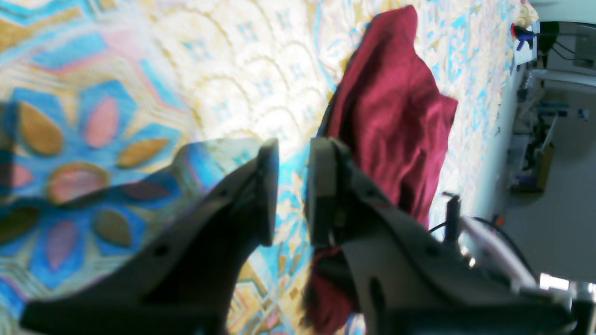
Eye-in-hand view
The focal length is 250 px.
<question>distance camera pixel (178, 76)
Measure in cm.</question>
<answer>Relative to the camera, pixel (178, 76) sits at a depth of 10.5 cm.</answer>
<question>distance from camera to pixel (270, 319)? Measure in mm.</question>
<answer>Along the camera's viewing axis, pixel (270, 319) is 177 mm out.</answer>
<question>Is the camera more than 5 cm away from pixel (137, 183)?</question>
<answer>yes</answer>
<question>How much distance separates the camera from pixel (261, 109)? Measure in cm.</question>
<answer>The camera is separated from pixel (261, 109) by 13.8 cm.</answer>
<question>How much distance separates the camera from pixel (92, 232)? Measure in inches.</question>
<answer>Pixel (92, 232) is at a depth of 3.7 in.</answer>
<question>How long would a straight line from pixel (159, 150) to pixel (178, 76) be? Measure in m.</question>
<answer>As the crow flies, pixel (159, 150) to pixel (178, 76) is 0.032 m.</answer>
